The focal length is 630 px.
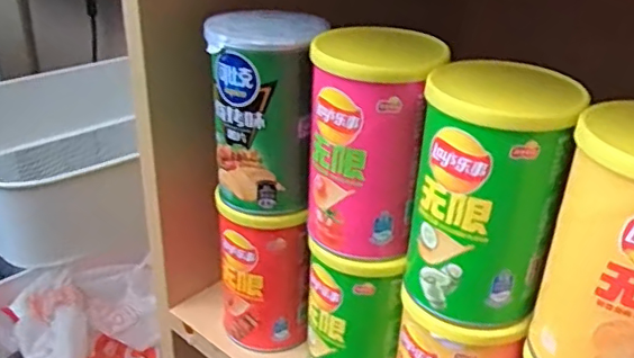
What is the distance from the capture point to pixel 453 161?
27.6 cm

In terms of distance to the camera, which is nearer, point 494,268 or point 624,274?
point 624,274

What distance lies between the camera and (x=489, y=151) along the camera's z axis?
0.264 meters

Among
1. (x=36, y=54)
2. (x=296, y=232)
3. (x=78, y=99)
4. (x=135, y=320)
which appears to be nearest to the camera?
(x=296, y=232)

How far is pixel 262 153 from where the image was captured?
1.208 feet

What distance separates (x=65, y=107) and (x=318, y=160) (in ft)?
2.580

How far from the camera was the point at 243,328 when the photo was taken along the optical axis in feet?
1.441

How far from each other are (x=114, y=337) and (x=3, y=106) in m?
0.366

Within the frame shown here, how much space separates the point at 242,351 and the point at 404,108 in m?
0.227

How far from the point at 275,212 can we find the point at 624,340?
0.675 feet

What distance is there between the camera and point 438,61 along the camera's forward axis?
1.021 ft

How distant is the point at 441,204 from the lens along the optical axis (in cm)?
28.9

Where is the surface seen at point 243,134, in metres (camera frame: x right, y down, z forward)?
(-0.043, -0.026, 0.365)

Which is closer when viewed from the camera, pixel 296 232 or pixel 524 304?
pixel 524 304

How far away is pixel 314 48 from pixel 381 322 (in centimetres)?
16.3

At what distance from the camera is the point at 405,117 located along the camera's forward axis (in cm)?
31.0

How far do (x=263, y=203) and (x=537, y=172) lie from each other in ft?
0.557

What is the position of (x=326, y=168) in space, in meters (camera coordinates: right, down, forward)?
(0.005, -0.006, 0.339)

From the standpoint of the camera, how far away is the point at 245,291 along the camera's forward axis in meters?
0.422

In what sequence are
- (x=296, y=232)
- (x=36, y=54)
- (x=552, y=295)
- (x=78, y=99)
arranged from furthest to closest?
(x=36, y=54), (x=78, y=99), (x=296, y=232), (x=552, y=295)

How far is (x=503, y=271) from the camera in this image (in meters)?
0.291

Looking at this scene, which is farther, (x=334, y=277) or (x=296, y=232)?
(x=296, y=232)

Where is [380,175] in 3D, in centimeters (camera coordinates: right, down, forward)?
(3.3, -0.2, 32.4)
